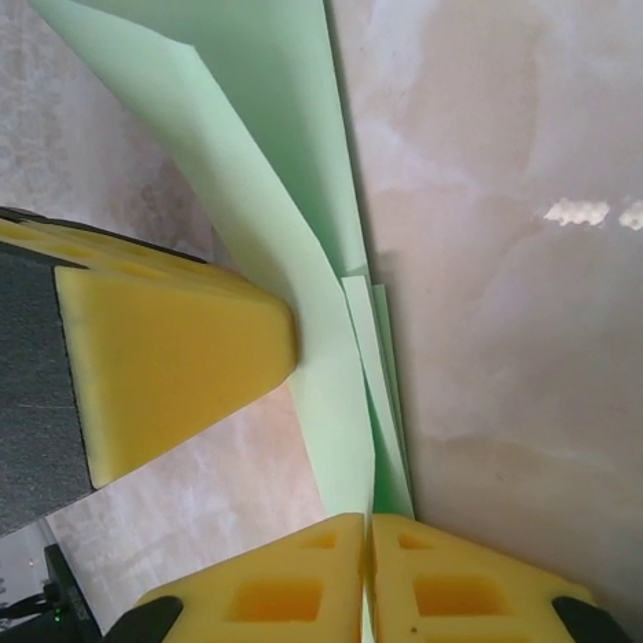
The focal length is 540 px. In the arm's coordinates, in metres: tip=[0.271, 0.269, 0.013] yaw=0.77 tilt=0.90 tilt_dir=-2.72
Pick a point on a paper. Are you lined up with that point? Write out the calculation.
Paper: at (342, 414)
Going straight down, the gripper lands at: (385, 533)
Offset right in the picture ≈ -0.007 m
Offset up in the picture ≈ 0.021 m
Picture right, in the arm's axes = (cos(yaw), sin(yaw)) = (cos(0.77), sin(0.77)) = (0.718, 0.696)
Picture up, in the arm's axes = (-sin(yaw), cos(yaw)) = (-0.696, 0.718)
Move = offset right · picture right + offset up · picture up = -0.007 · (0.718, 0.696) + 0.021 · (-0.696, 0.718) = (-0.020, 0.010) m
Goal = tip + move = (0.271, 0.269) + (-0.020, 0.010) = (0.251, 0.279) m
Length of the move = √((-0.020)² + 0.010²) = 0.022 m
Lined up (within 0.02 m)? 0.022 ≥ 0.02, so no
